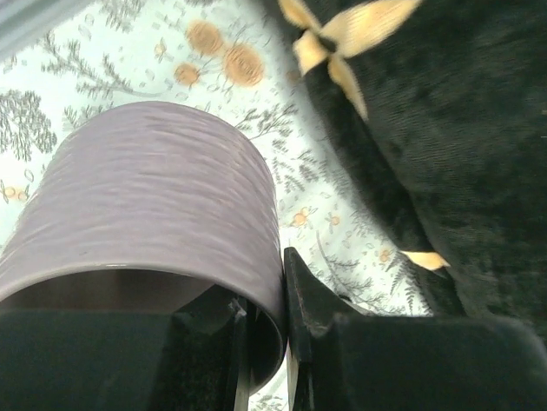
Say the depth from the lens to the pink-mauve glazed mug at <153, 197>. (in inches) About 3.5 inches.
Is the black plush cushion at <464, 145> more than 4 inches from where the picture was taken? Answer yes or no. Yes.
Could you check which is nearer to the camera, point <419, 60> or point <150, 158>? Point <150, 158>.
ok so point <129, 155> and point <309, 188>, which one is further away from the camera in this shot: Point <309, 188>.
